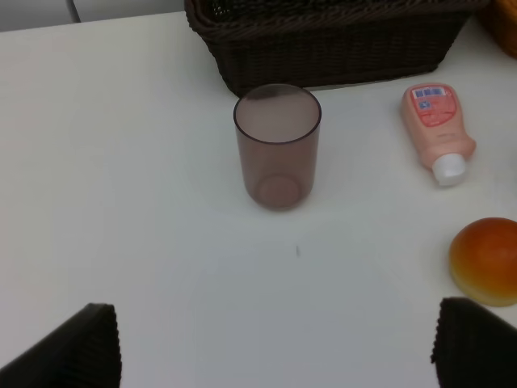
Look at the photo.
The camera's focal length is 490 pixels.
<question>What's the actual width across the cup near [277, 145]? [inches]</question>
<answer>2.4</answer>
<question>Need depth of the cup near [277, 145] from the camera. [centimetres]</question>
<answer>35.7</answer>
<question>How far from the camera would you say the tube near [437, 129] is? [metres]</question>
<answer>0.443</answer>
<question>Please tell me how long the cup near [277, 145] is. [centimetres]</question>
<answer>10.8</answer>
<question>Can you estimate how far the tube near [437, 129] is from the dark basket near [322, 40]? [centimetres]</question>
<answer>13.5</answer>
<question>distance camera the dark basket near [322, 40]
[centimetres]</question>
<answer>46.7</answer>
